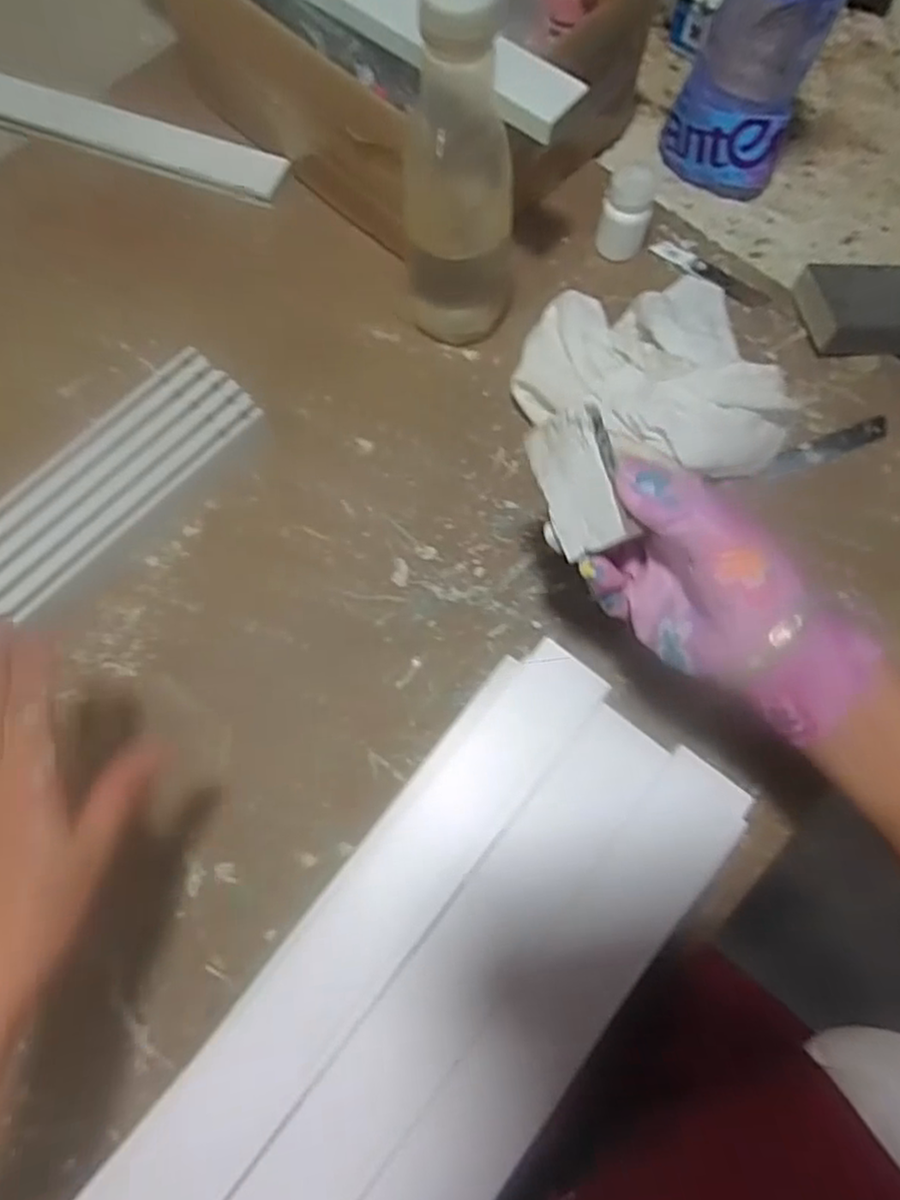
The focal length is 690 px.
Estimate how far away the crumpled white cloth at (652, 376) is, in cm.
49.9
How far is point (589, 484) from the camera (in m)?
0.34
